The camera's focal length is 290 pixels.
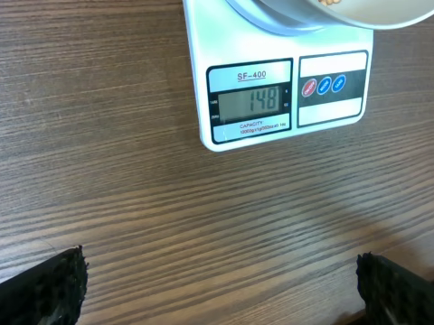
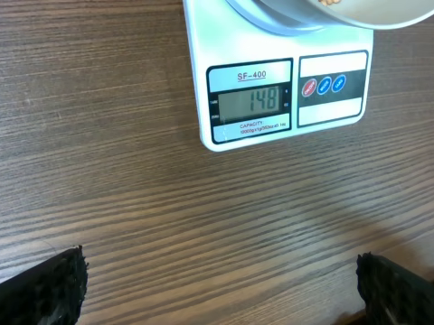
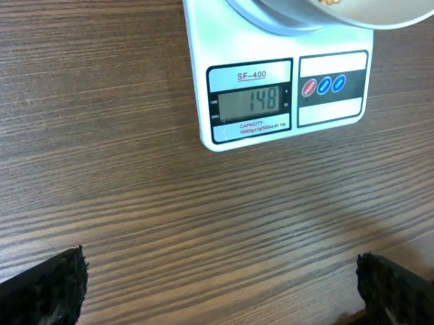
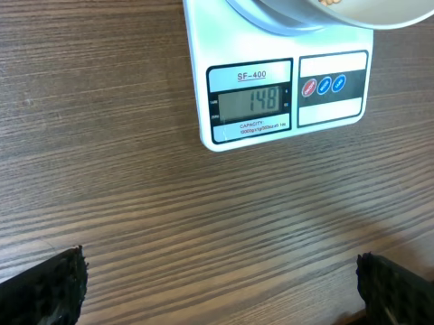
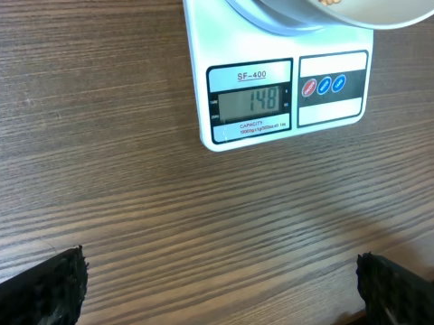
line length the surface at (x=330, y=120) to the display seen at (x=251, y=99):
3.1 inches
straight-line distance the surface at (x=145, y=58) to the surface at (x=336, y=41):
5.6 inches
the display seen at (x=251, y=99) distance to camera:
8.4 inches
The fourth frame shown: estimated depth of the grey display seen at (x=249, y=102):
8.4 inches
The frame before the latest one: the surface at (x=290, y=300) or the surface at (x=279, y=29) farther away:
the surface at (x=290, y=300)
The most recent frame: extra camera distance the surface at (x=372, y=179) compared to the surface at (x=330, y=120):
2.1 inches
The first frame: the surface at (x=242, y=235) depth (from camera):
10.3 inches
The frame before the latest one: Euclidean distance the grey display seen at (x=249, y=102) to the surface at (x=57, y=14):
5.2 inches
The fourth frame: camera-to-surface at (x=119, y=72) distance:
7.8 inches
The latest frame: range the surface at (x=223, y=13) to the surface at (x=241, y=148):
4.0 inches
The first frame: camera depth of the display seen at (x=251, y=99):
8.4 inches
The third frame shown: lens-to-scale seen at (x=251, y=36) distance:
7.7 inches
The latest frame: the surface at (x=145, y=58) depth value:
7.9 inches
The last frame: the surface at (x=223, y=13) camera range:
7.3 inches
